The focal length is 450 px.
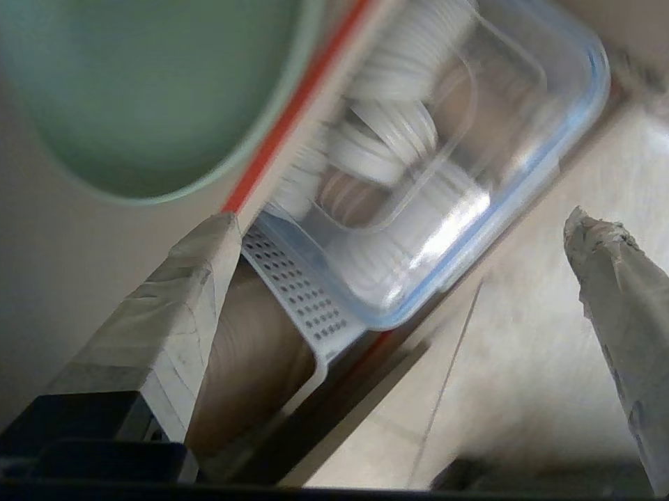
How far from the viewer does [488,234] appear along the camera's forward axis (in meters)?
0.368

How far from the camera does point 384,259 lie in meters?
0.413

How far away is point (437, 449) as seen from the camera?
73.6 centimetres

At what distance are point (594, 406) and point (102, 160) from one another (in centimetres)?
66.8

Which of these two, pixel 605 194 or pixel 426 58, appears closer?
pixel 426 58

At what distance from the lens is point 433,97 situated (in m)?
0.414

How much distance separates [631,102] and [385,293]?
0.337m

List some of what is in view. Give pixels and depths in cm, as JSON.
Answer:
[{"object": "dish", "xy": [153, 97], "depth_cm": 25.1}]

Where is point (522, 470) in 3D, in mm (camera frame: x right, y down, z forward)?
(294, 345, 671)

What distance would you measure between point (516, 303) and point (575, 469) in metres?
0.263

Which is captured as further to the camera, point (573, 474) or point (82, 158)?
point (573, 474)

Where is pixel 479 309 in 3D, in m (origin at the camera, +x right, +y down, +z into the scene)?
(0.224, 0.092, 0.676)

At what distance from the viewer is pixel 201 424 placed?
46.6 cm

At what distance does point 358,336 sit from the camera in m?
0.595

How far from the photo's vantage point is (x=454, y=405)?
0.714 meters

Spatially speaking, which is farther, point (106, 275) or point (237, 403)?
point (237, 403)

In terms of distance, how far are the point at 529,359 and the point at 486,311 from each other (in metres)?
0.094

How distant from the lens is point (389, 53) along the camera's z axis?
38.7 centimetres
